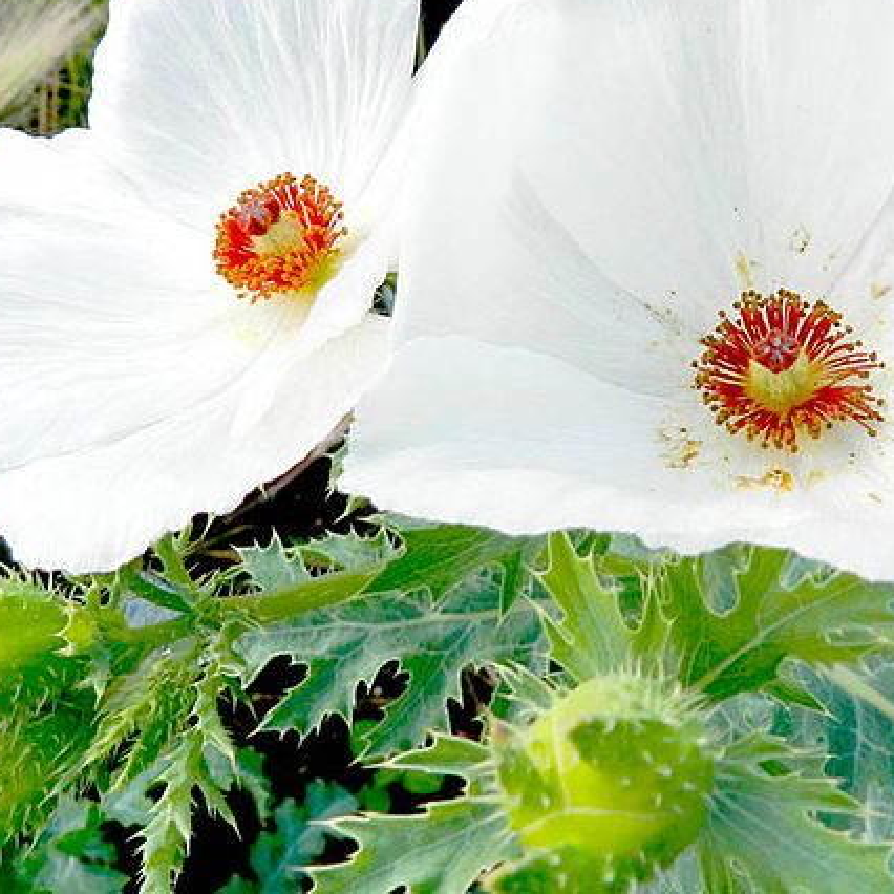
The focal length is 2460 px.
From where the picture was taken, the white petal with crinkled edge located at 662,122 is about 0.26 m away.
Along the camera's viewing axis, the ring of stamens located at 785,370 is 0.27 m out.
